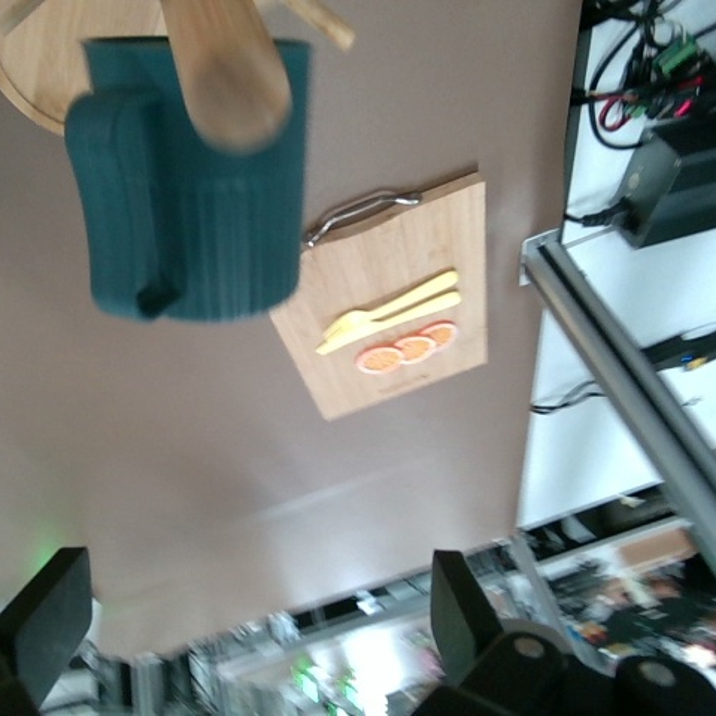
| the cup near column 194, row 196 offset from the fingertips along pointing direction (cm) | 4.1 |
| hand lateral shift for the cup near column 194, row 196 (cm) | left: 2.4 |
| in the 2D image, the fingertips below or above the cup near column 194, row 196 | below |
